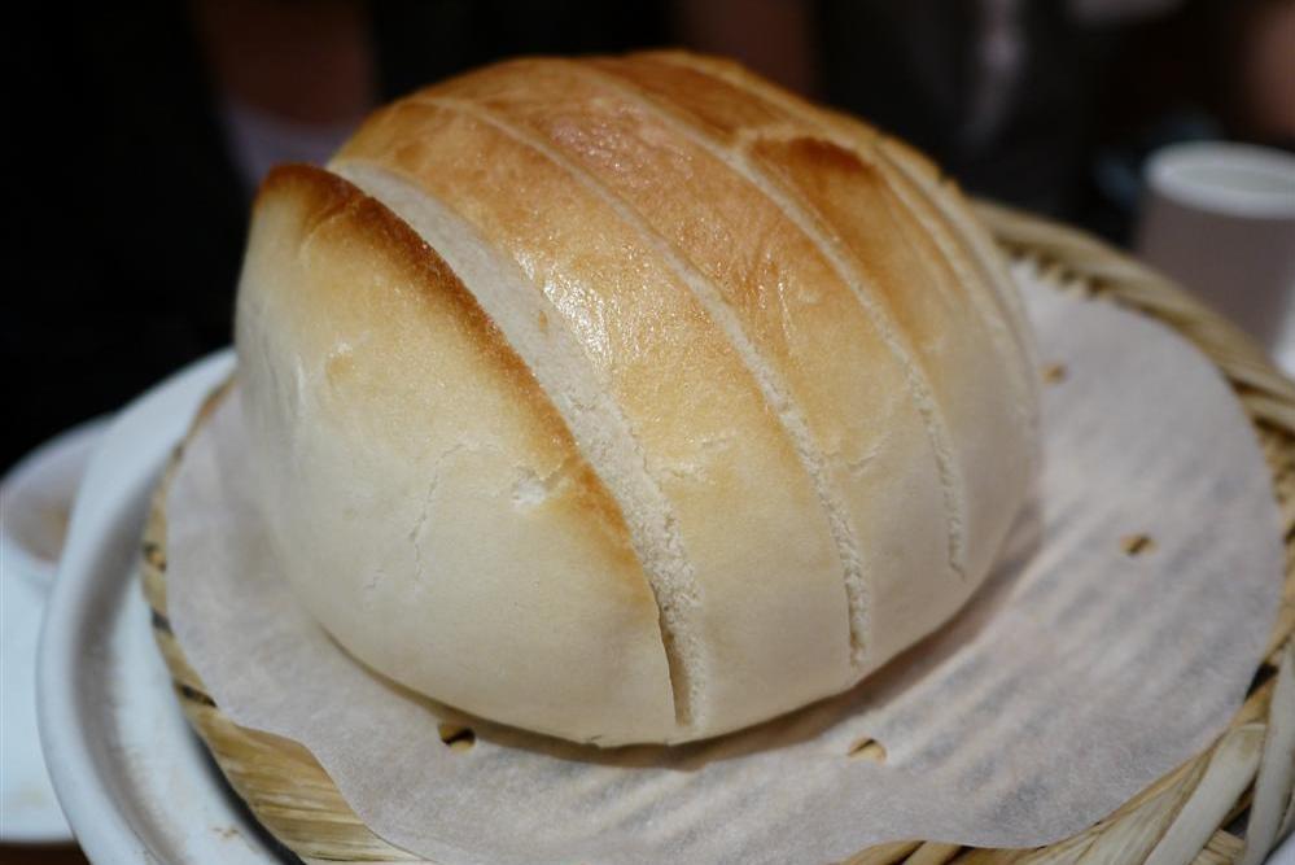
Question: Tell me how far into the scene the bread loaf at (626, 397) sits, measured from the camera.
Answer: ~26 centimeters

Question: How much is the width of the bread loaf at (626, 397)?
Answer: ~16 centimeters

